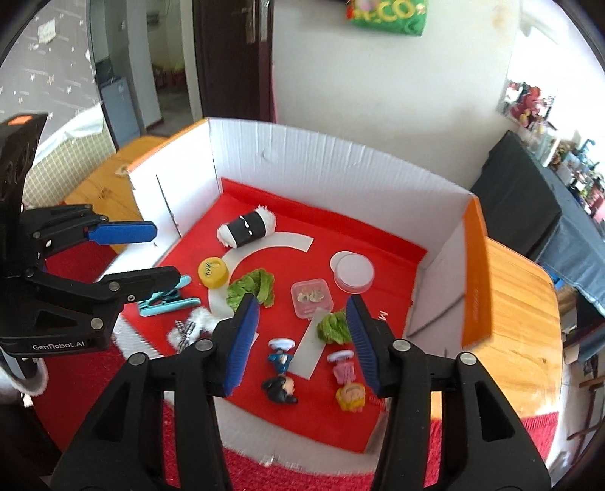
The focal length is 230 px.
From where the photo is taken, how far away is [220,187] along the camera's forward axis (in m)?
0.262

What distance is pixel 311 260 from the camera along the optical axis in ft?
0.762

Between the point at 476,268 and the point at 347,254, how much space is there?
0.131 metres

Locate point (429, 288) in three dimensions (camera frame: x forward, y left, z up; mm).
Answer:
(191, -120, -44)

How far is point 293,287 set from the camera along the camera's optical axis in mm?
211

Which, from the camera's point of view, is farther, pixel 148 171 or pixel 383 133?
pixel 383 133

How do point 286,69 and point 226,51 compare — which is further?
point 286,69

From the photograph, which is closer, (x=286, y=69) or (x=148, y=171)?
(x=148, y=171)

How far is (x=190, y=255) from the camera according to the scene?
0.228 meters

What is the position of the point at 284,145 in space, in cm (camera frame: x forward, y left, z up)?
(19.6, 1.4, 8.5)

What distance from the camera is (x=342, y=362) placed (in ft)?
0.544

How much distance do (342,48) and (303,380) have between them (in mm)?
1251

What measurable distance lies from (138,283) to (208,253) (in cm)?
12.5

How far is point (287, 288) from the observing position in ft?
0.698

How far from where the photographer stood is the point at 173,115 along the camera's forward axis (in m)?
2.268

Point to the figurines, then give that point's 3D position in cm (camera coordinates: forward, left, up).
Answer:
(280, 388), at (14.2, 1.4, -10.5)

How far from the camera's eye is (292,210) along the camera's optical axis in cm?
24.3

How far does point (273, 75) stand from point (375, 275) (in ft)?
4.342
